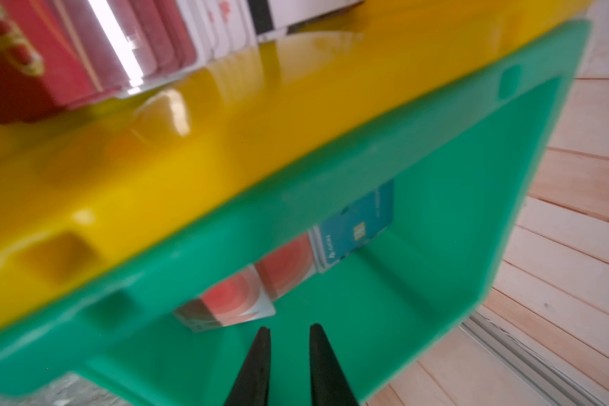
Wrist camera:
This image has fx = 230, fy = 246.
If a cursor moved straight across the picture from left to right, would it pass the blue card located at (x=357, y=224) before the red circle located at (x=230, y=308)?
no

Moving a pointer rightward across the image, is the red circle located at (x=230, y=308) reached after the blue card located at (x=357, y=224)?
no

Trimming the image upward from its lower edge, which of the blue card located at (x=357, y=224) or the red circle located at (x=230, y=308) is the first to be trimmed off?
the red circle

